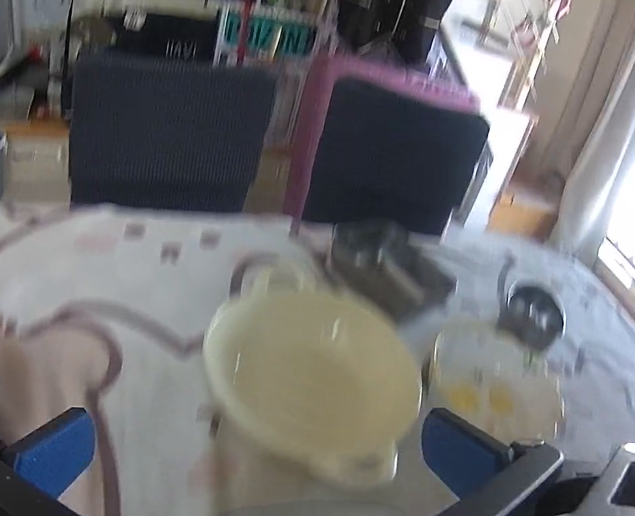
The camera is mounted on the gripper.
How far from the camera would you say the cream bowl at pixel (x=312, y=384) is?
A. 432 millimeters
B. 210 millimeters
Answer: A
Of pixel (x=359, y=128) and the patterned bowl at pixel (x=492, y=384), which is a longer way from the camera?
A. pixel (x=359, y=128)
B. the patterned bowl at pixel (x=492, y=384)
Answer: A
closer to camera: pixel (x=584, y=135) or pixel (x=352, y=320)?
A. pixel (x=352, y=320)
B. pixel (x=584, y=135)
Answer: A
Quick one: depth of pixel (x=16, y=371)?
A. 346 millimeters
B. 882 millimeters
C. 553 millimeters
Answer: A
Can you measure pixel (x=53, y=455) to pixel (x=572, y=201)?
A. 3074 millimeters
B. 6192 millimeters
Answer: A
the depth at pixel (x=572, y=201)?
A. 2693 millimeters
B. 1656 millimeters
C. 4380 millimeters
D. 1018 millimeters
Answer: A
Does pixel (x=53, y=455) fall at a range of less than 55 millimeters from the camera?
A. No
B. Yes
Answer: A
